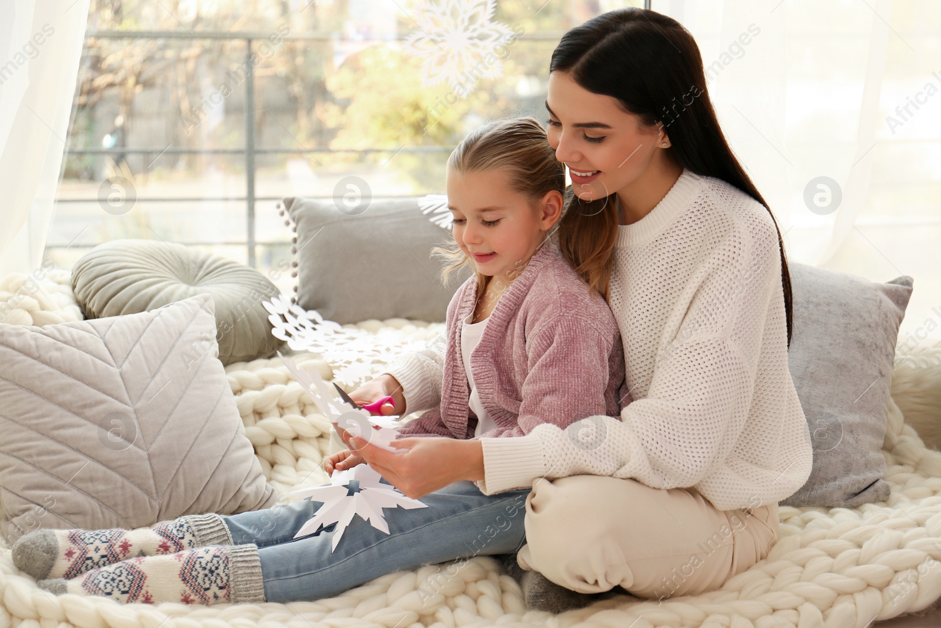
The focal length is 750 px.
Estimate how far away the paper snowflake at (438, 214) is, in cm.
183.4
